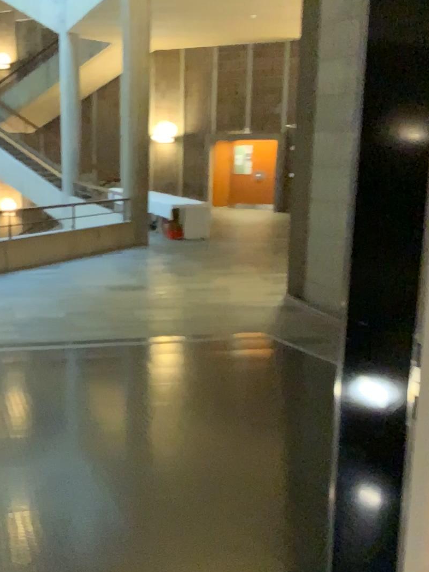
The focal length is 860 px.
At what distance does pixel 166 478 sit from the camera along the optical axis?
3.94 m

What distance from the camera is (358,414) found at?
184 cm

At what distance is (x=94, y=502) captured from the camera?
370 centimetres

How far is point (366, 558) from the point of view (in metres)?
1.83

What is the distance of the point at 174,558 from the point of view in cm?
318

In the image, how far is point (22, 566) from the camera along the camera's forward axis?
10.1 ft

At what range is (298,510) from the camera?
3623 mm
